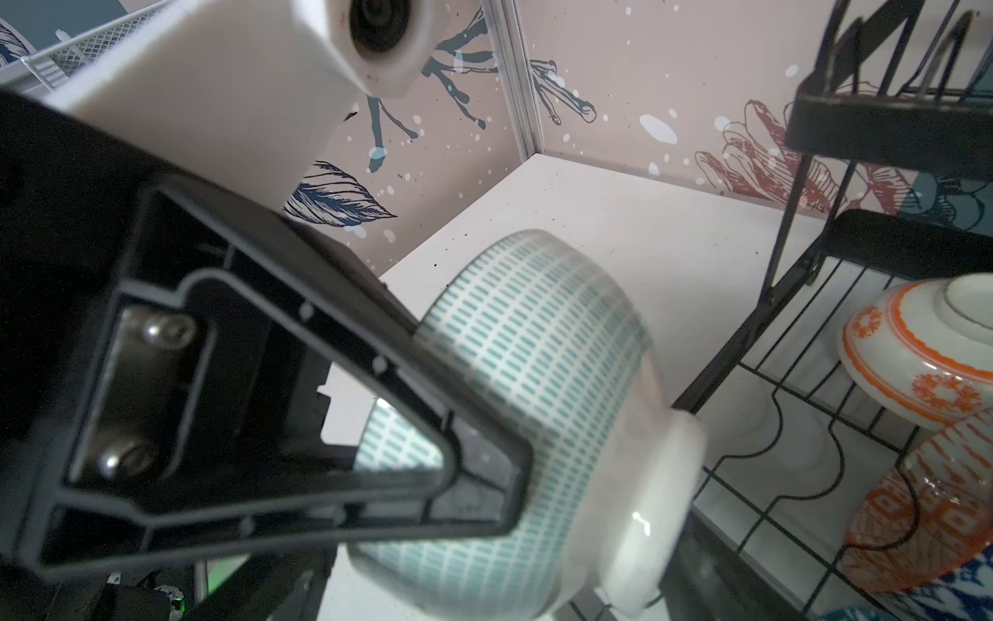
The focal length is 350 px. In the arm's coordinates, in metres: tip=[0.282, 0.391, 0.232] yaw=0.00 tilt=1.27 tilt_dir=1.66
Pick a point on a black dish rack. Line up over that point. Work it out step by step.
Black dish rack: pixel (908, 247)
Where the gripper would land: (491, 504)
Gap right in the picture ≈ 0.307 m
Gap up in the picture ≈ 0.196 m
Picture right, in the arm's axes = (cos(yaw), sin(yaw)) = (cos(0.00), sin(0.00)) = (1.000, 0.000)
Picture up, in the arm's axes = (-sin(yaw), cos(yaw)) = (0.000, 1.000)
Move = gap right × picture right + gap up × picture up = 0.307 × (1.000, 0.000) + 0.196 × (0.000, 1.000) = (0.307, 0.196) m
Target = tip + move = (0.282, 0.391) + (0.307, 0.196) = (0.589, 0.587) m
Distance to move = √(0.307² + 0.196²) = 0.364 m
Lined up to begin with (within 0.02 m)? 0.364 ≥ 0.02, so no
